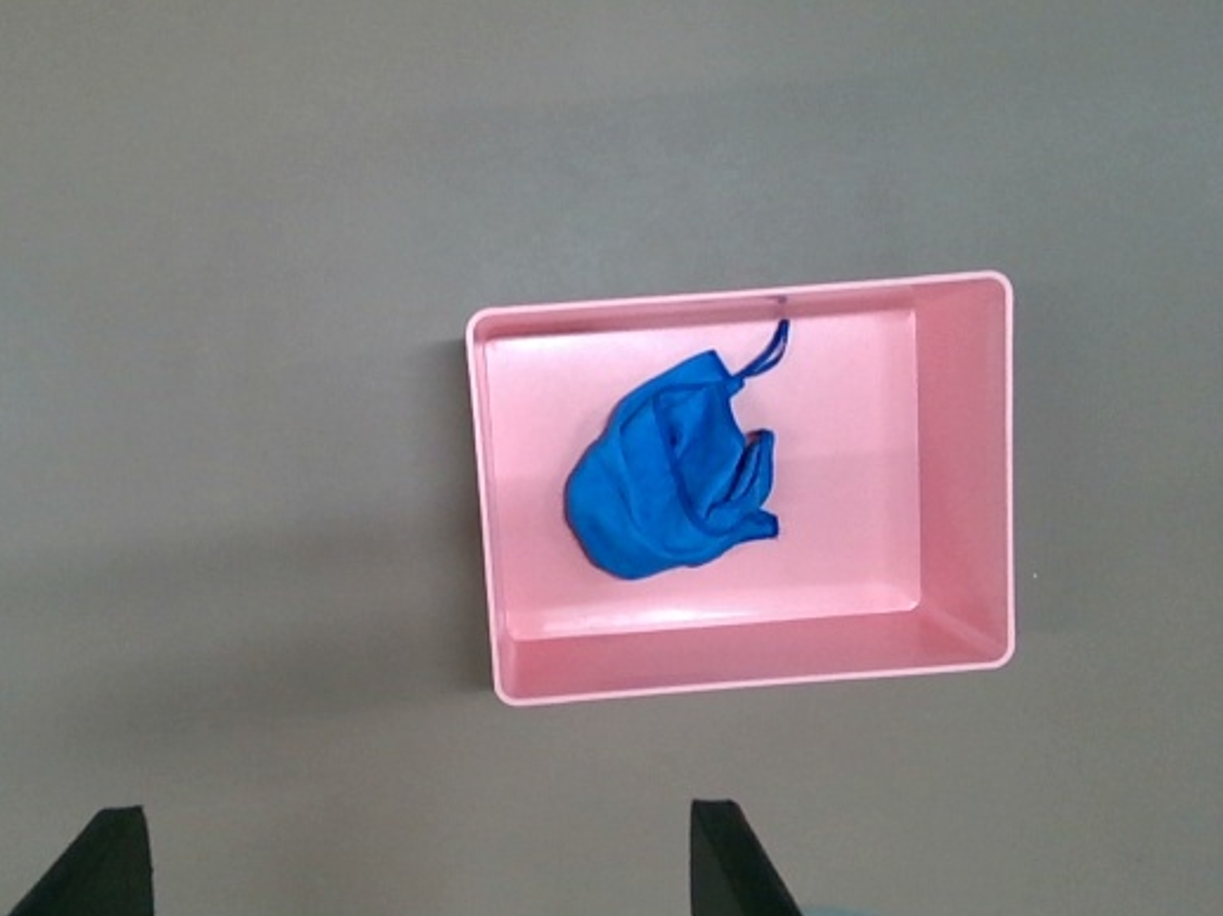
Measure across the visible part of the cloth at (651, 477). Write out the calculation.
True span ≈ 14.8 cm
Edge pixels: (566, 511), (771, 431)
Span in pixels = √((771 − 566)² + (511 − 431)²) = 220 px
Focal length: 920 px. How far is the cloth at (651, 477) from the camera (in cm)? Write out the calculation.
Distance = focal length × true span ÷ span in pixels = 920 × 14.8 ÷ 220 = 61.9 cm
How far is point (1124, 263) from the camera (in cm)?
61.9
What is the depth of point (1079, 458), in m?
0.637
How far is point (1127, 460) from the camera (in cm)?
63.7
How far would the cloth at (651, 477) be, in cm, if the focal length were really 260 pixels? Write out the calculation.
Distance = focal length × true span ÷ span in pixels = 260 × 14.8 ÷ 220 = 17.5 cm
